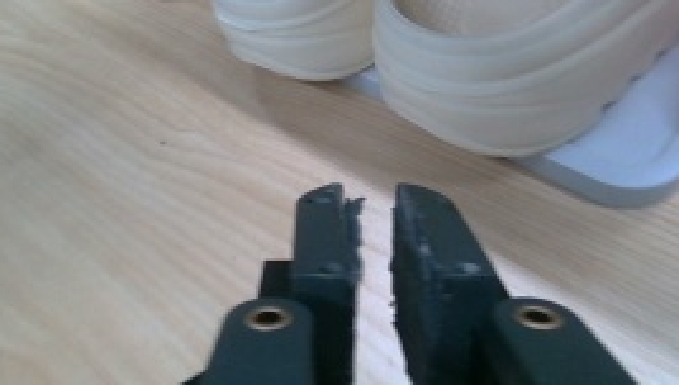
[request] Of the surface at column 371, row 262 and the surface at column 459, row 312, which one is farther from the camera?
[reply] the surface at column 371, row 262
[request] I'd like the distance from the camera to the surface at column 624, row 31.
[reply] 7.0 inches
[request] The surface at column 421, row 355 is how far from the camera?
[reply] 3.3 inches
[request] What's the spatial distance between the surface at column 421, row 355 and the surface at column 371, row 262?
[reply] 4.8 inches
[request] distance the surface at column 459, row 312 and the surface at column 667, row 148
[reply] 5.9 inches
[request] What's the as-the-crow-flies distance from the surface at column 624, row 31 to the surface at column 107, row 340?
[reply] 8.6 inches
